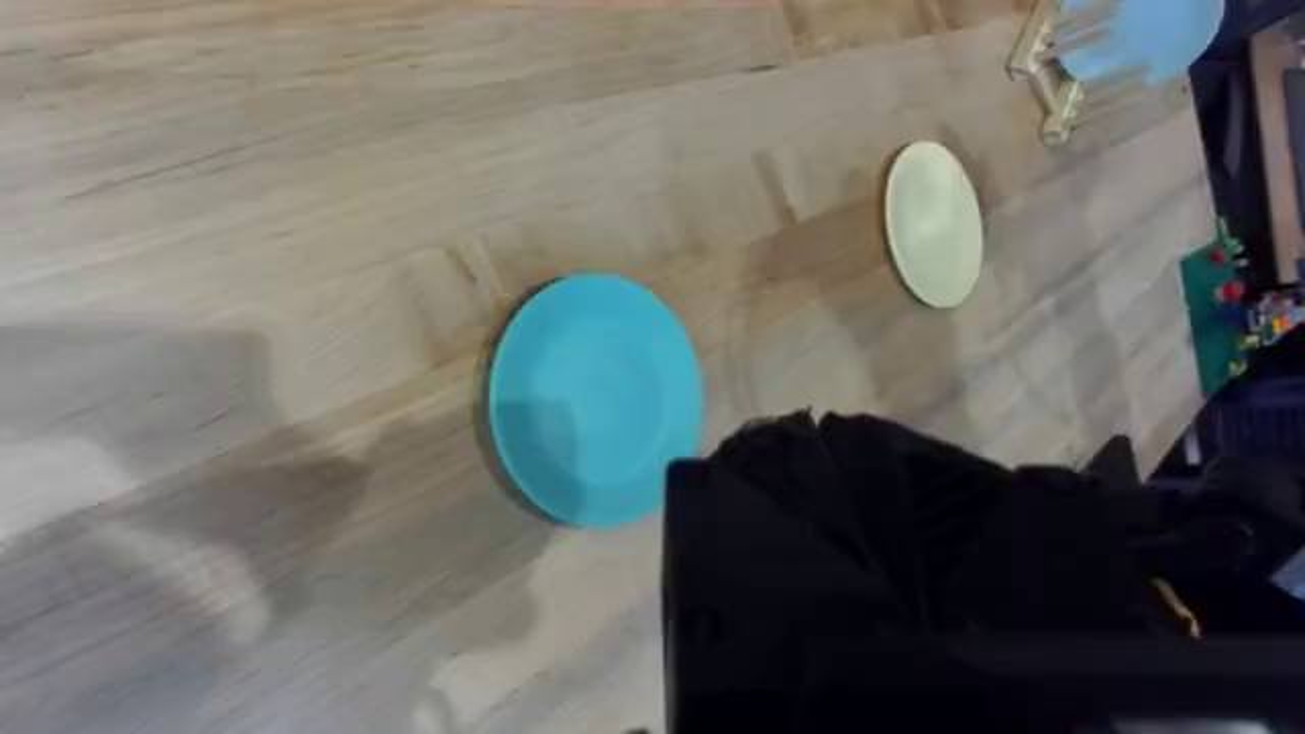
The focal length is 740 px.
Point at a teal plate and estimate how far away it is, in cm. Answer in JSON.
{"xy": [596, 376], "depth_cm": 34.1}
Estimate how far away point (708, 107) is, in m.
0.399
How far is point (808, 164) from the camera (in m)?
0.445
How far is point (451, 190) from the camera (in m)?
0.308
